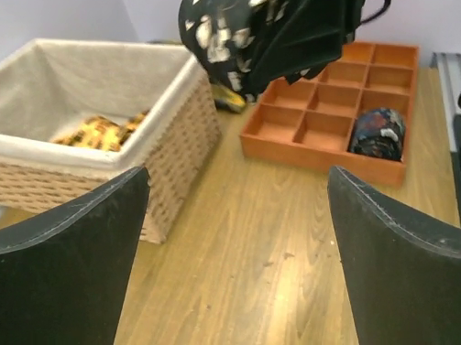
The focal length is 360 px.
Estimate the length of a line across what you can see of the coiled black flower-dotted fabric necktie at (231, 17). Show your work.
True span ≈ 6.3 cm
Opposite edges: (181, 1), (269, 30)
Span in the image = √((269 − 181)² + (30 − 1)²) = 93 px
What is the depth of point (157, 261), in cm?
49.8
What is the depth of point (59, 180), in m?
0.475
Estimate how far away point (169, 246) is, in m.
0.512
